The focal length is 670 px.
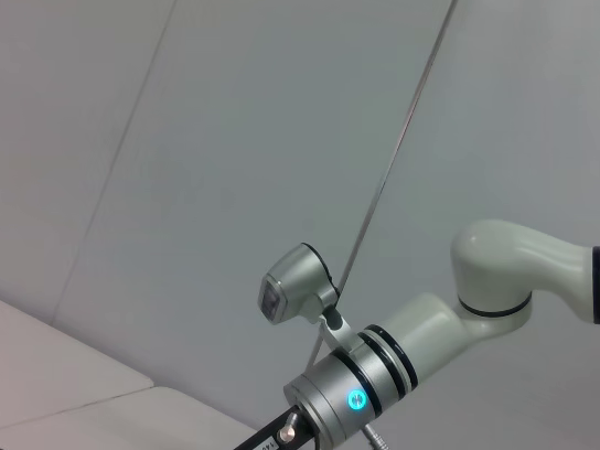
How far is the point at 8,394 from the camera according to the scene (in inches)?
26.28

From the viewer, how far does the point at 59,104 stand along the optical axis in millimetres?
972

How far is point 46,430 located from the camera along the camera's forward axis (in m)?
0.624

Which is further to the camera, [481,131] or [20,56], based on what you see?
[20,56]

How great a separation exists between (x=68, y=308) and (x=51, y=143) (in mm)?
239

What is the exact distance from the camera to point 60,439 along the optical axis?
2.024ft

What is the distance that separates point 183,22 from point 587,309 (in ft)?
2.167

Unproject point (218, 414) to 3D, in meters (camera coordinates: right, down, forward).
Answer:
(-0.103, 0.241, 0.856)

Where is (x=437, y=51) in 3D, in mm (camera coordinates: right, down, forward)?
(170, -215, 840)

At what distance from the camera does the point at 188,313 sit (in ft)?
2.947

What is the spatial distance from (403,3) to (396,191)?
23.7cm

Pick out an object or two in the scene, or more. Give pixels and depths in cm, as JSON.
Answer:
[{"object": "grey wall", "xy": [215, 122], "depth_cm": 90.7}]

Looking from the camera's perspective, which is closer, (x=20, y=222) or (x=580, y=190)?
(x=580, y=190)

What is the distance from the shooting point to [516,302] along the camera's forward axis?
534mm

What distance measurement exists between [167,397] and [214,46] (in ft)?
1.535

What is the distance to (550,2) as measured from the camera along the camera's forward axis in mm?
809

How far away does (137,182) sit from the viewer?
931 millimetres
